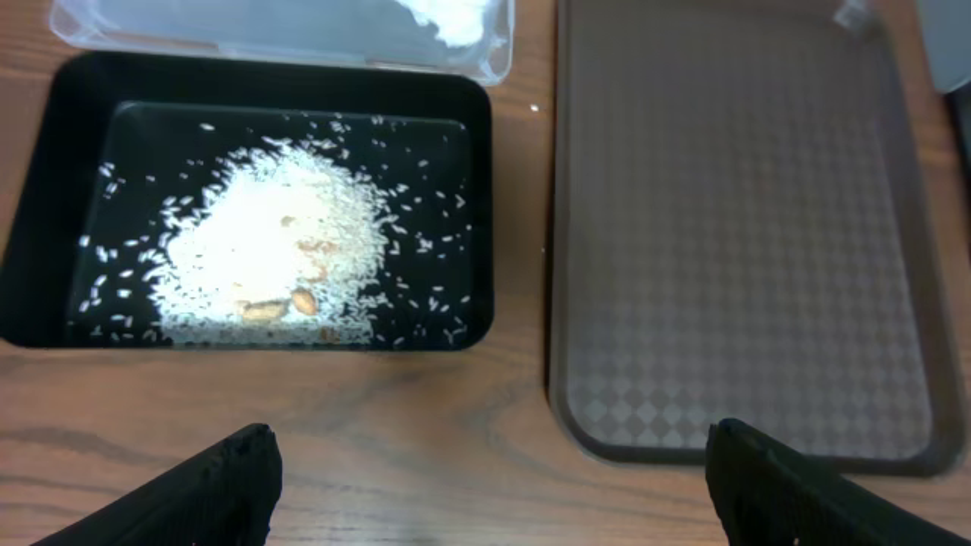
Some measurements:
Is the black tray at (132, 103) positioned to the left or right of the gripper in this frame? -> In the photo, the black tray at (132, 103) is found to the left of the gripper.
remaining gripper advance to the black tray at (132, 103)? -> Ignoring sideways offset, the black tray at (132, 103) is ahead of the fingertips along the approach axis by 28.4 cm.
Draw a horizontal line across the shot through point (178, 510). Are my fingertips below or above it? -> In the shot, the fingertips are above point (178, 510).
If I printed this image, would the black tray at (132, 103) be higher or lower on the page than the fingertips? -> The black tray at (132, 103) is higher in the image.
